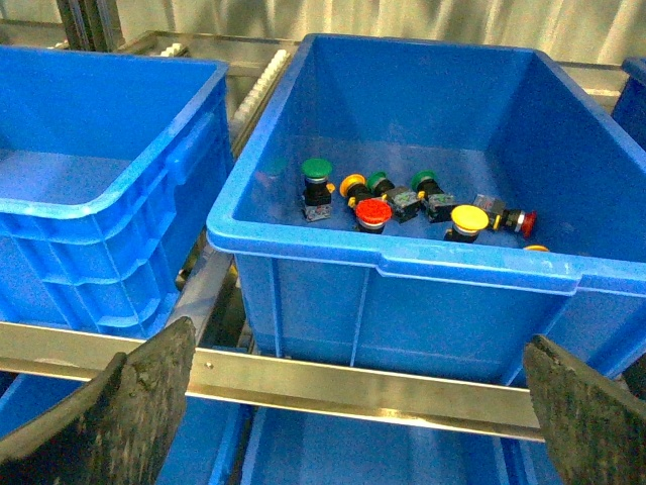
If a laser pointer held at the metal roller track put its dot on the yellow button at (469, 217), in which direction across the image was it shining, left or right?
right
Judged from the camera's view, is the sentence 'the yellow button at (469, 217) is not on the gripper's right' true or false?
false
Which way, right or left, should a helper shove the red button at (373, 211), as seen by the camera, so the gap between it and the gripper grows?
right
